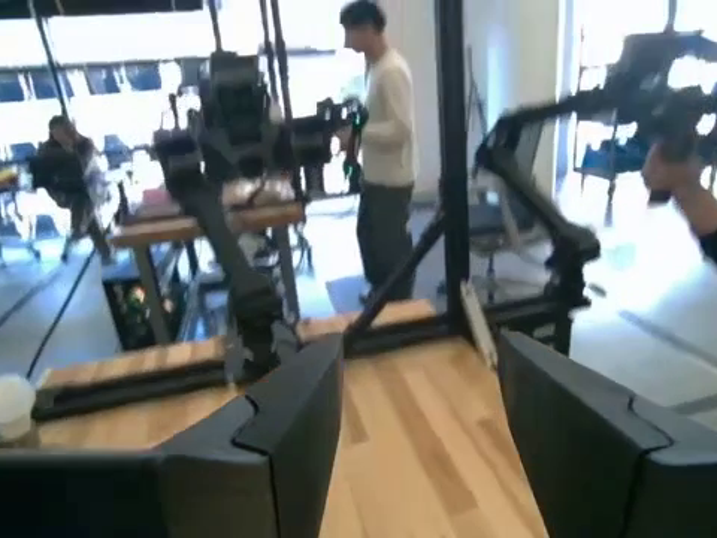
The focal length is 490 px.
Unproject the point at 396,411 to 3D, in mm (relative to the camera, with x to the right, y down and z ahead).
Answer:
(57, 212, 715)

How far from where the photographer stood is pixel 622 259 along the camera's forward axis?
11.441ft

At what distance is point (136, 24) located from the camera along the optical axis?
162.79 inches

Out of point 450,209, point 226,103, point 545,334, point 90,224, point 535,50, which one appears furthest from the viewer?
point 535,50

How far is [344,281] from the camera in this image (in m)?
3.270

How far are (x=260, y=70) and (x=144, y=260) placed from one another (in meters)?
1.646

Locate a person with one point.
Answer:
(380, 135)

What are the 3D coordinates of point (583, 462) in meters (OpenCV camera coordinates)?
(0.033, 0.029, 0.069)

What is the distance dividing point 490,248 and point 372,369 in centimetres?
200.5

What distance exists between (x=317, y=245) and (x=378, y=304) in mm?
3227

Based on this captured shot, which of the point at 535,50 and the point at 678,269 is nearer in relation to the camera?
the point at 678,269

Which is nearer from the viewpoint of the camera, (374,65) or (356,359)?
(356,359)

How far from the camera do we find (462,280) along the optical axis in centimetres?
85.9

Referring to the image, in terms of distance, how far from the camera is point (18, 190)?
364.9cm

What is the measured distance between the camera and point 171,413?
771mm

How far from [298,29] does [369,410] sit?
409.5 centimetres

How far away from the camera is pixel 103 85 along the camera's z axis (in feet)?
13.702

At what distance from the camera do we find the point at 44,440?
0.738 m
